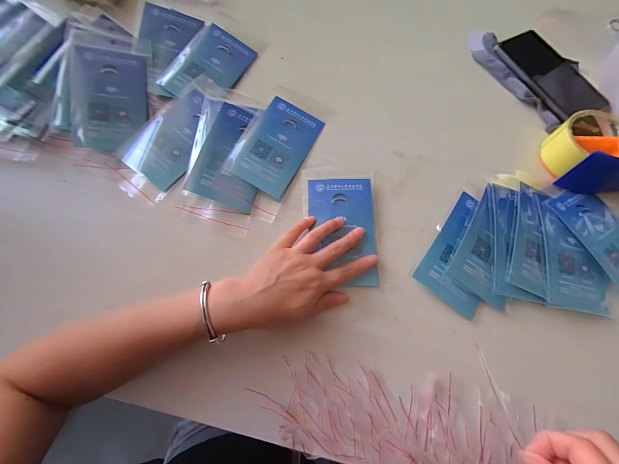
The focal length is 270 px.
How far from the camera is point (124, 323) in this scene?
0.265 m

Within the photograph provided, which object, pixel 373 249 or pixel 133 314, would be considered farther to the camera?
pixel 373 249

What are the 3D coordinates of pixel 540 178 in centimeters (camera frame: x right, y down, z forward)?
(30.8, -7.2, 36.1)

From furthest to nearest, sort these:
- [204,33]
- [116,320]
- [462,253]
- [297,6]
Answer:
[297,6] > [204,33] > [462,253] > [116,320]

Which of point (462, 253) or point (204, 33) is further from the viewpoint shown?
point (204, 33)

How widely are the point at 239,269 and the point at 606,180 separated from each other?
1.536ft

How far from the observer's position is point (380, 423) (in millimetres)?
275

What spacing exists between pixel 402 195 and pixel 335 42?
365 millimetres

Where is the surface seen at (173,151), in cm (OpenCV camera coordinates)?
(-18.3, -10.9, 36.5)

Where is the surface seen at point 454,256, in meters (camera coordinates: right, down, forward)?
(0.165, 0.028, 0.309)

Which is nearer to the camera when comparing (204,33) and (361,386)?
(361,386)

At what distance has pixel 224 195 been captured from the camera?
1.128ft

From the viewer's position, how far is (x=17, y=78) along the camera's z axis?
35.4 centimetres

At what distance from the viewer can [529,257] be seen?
0.308 meters

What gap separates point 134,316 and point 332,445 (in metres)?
0.237

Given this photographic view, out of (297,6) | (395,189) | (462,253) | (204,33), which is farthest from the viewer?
(297,6)

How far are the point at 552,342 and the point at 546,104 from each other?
1.063ft

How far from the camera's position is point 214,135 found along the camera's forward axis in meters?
0.353

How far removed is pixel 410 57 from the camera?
556 millimetres

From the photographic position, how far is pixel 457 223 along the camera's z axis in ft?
1.066

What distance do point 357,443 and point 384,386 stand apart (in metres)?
0.060

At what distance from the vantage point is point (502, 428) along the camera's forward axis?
0.270 meters

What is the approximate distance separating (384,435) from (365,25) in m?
0.660
